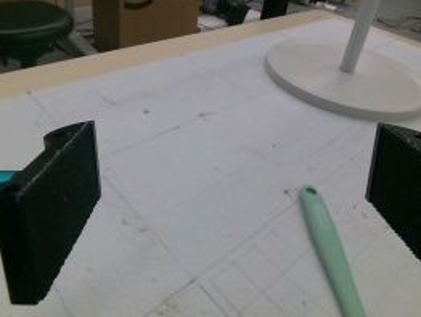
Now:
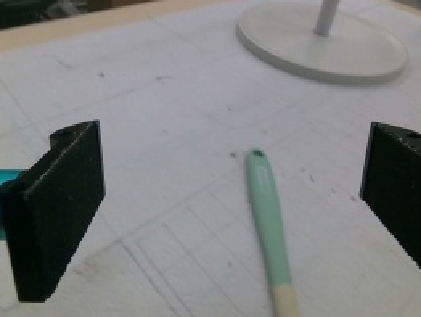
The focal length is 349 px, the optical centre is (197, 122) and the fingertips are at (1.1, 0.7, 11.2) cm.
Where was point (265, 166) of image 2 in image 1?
[321, 203]
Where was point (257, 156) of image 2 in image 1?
[310, 193]
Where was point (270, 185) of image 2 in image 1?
[329, 223]
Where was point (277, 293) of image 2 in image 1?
out of view
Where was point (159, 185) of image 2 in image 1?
[222, 223]
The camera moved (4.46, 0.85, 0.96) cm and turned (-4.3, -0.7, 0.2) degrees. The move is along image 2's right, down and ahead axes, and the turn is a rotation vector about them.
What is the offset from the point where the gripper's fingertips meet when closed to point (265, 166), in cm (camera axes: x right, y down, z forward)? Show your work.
Match in image 1: (321, 203)
Lens distortion: small
Without the rotation = (321, 203) rotated by (4.3, 0.7, -0.2) degrees = (324, 176)
Disparity in x = 324 − 265 = 59 px
Pixels from centre = 324 − 197 = 127 px
Depth = (focal length × move right − pixels from centre × move ahead) / disparity = (349 × 4.46 − 127 × 0.96) / 59 = (1556.54 − 121.92) / 59 = 1434.62 / 59 = 24.3 cm
Right of the camera = (x − centre x) × depth / focal length = (265 − 197) × 24.3 / 349 = 4.7 cm
Down from the camera = (y − centre y) × depth / focal length = (166 − 122) × 24.3 / 349 = 3.1 cm
Offset = (right, down, depth) − fingertips = (4.7, 3.1, 24.3) − (1.1, 0.7, 11.2) = (3.6, 2.4, 13.1) cm
Between the fingers? no
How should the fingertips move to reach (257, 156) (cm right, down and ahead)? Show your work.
Match in image 1: (310, 193)
Lens distortion: small
Without the rotation = (310, 193) rotated by (4.3, 0.7, -0.2) degrees = (314, 166)
Disparity in x = 314 − 257 = 57 px
Pixels from centre = 314 − 197 = 117 px
Depth = (focal length × move right − pixels from centre × move ahead) / disparity = (349 × 4.46 − 117 × 0.96) / 57 = (1556.54 − 112.32) / 57 = 1444.22 / 57 = 25.3 cm
Right of the camera = (x − centre x) × depth / focal length = (257 − 197) × 25.3 / 349 = 4.3 cm
Down from the camera = (y − centre y) × depth / focal length = (156 − 122) × 25.3 / 349 = 2.5 cm
Offset = (right, down, depth) − fingertips = (4.3, 2.5, 25.3) − (1.1, 0.7, 11.2) = (3.2, 1.8, 14.1) cm
Between the fingers? no
